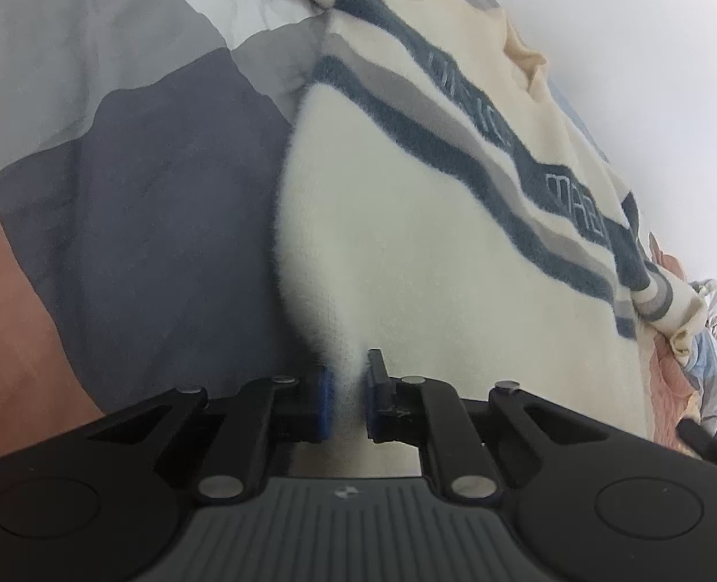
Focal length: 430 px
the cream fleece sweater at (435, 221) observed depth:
0.23 metres.
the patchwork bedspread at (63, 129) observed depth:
0.14 metres.
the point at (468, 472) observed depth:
0.07 metres.
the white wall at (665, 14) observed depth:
0.77 metres.
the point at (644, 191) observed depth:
1.14 metres.
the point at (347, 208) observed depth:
0.20 metres.
